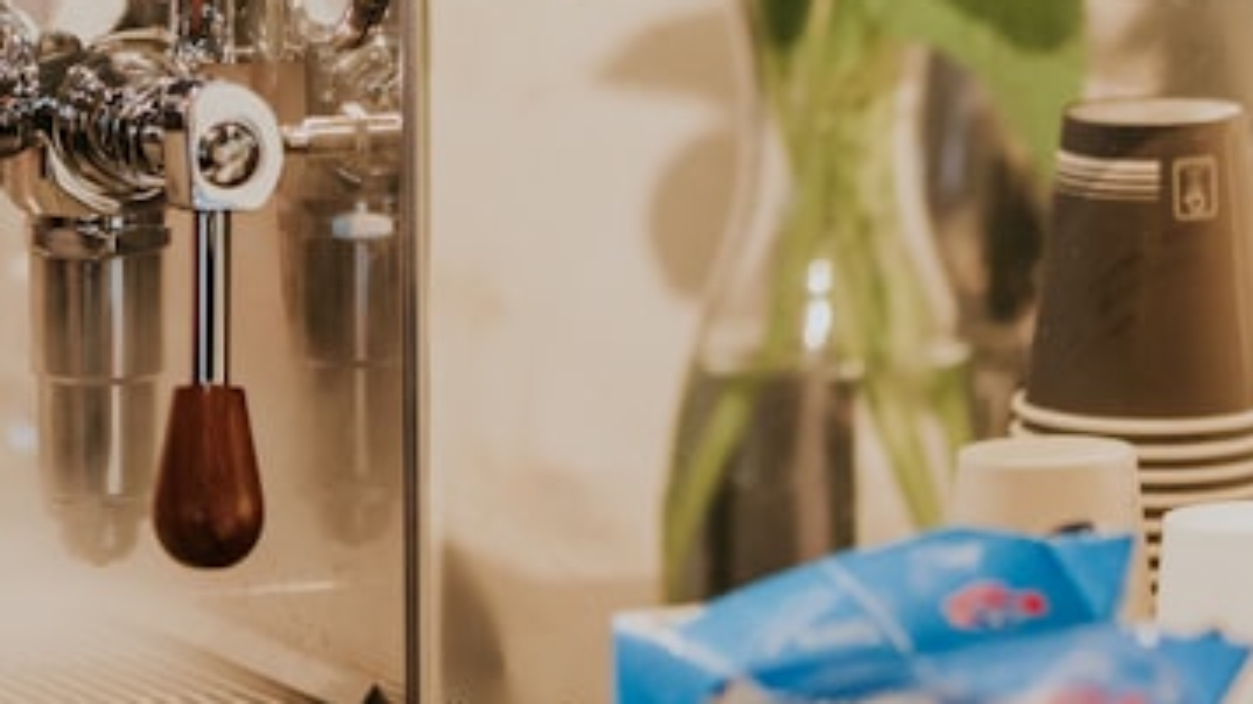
Tip to tip, the grey paper cup at pixel <1149, 264> measures about 0.1 meters.
In the real scene, the grey paper cup at pixel <1149, 264> and the stainless steel espresso machine body at pixel <435, 124> are separated by 0.2 meters, point to point.
The grey paper cup at pixel <1149, 264> is at a depth of 2.2 meters.
